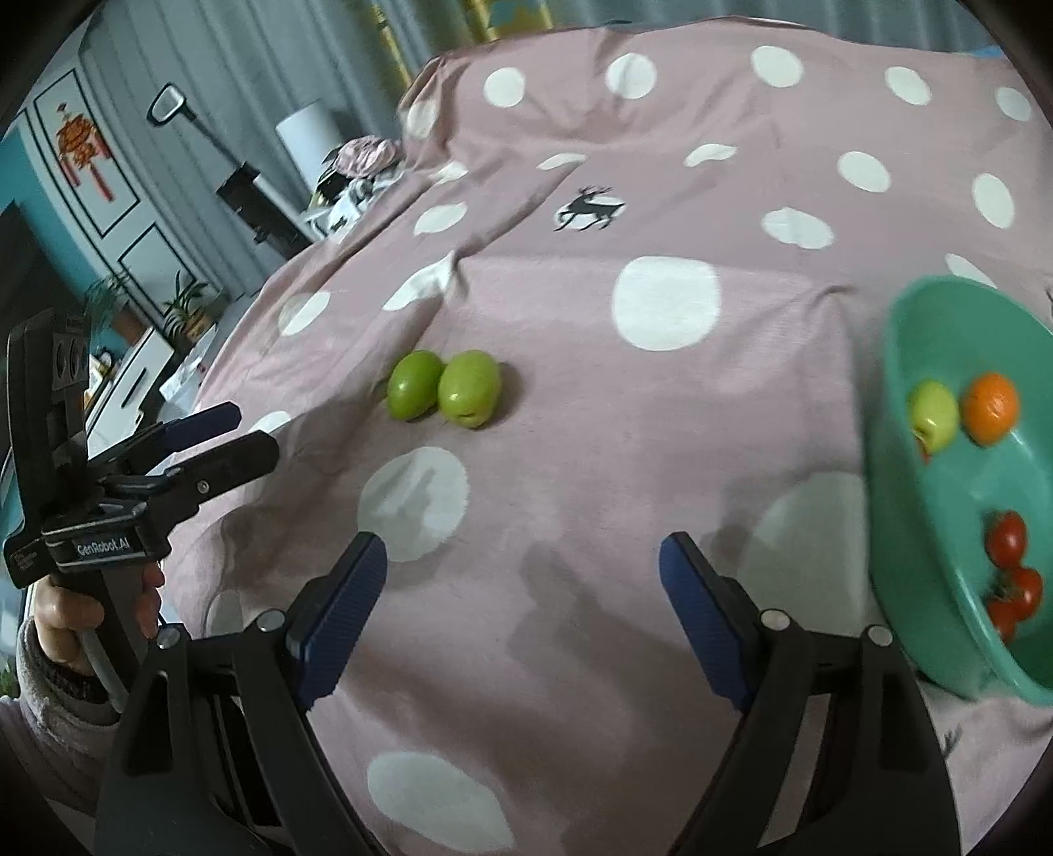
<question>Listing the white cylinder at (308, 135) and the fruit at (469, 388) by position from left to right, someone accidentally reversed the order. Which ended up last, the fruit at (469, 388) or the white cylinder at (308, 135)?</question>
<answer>the white cylinder</answer>
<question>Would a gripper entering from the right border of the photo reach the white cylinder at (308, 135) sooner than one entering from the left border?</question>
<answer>no</answer>
